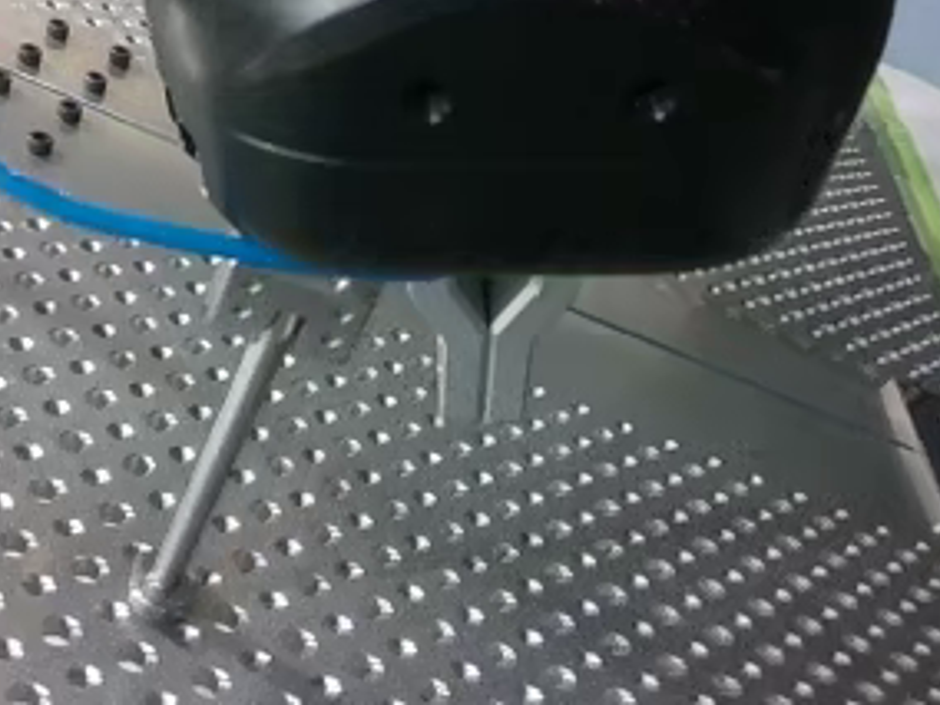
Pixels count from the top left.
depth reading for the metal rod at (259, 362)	8 in
